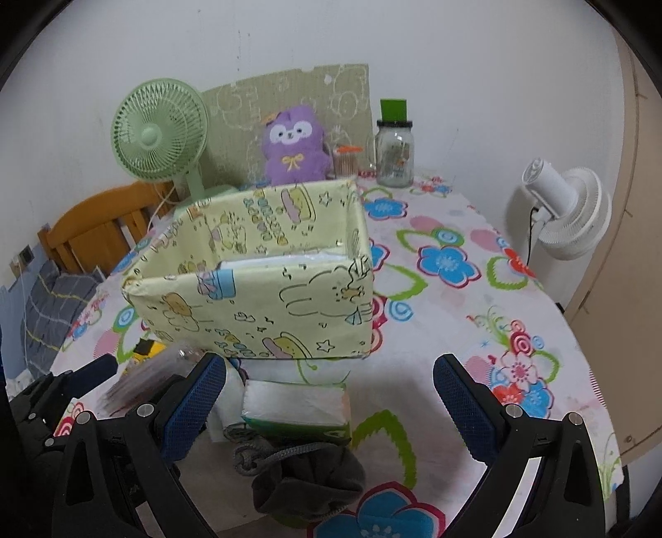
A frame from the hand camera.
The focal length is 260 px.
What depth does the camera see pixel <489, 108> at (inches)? approximately 17.7 in
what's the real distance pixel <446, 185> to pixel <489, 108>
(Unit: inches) approximately 11.7 in
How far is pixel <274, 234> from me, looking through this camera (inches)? approximately 11.3 in
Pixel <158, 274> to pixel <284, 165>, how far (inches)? approximately 14.0 in
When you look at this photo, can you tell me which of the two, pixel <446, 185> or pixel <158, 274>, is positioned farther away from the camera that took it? pixel <446, 185>
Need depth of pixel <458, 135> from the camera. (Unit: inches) approximately 20.3 in
